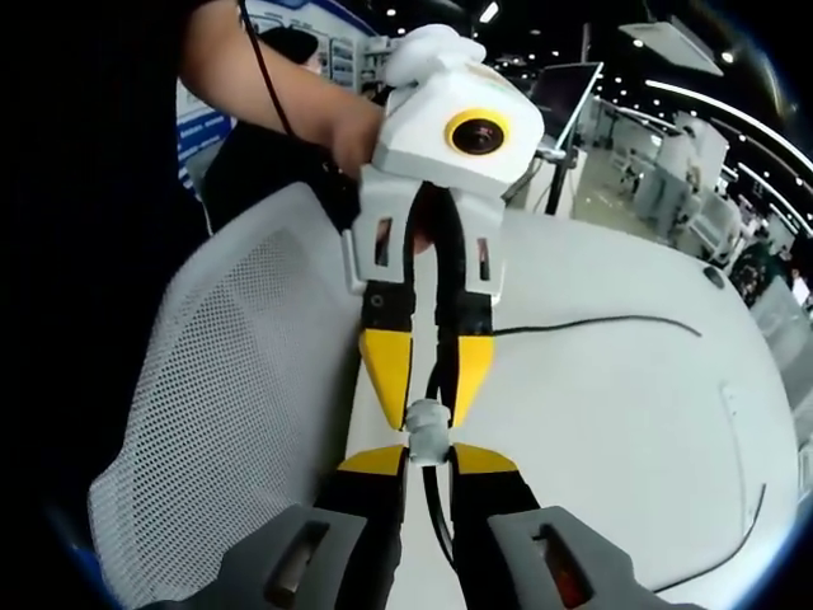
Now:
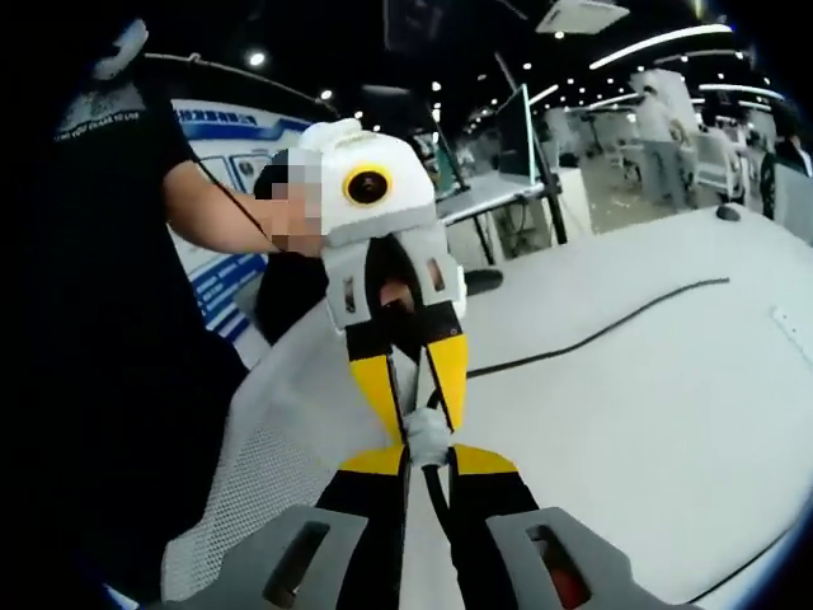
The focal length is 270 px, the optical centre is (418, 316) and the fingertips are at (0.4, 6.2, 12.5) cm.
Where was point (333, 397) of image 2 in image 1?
[280, 310]
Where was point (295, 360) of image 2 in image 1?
[241, 255]
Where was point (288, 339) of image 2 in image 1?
[240, 231]
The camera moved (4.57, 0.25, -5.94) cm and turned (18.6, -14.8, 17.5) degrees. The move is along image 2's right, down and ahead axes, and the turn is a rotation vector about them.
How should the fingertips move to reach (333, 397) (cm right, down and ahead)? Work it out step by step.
Match in image 1: (280, 310)
Lens distortion: too large to triangulate
Estimated depth ≈ 28.7 cm
Right of the camera ≈ -9.7 cm
Down from the camera ≈ 9.2 cm
From the fingertips = (right, down, depth) - fingertips = (-9.7, 9.2, 28.7) - (0.4, 6.2, 12.5) = (-10.1, 3.0, 16.2) cm
If I closed now, would that point be between the fingertips? no
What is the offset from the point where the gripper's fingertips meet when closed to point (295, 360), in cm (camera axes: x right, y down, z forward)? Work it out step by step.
Match in image 1: (241, 255)
Lens distortion: too large to triangulate
Estimated depth ≈ 28.0 cm
Right of the camera ≈ -14.0 cm
Down from the camera ≈ 5.0 cm
From the fingertips = (right, down, depth) - fingertips = (-14.0, 5.0, 28.0) - (0.4, 6.2, 12.5) = (-14.4, -1.2, 15.5) cm
If I closed now, would that point be between the fingertips? no
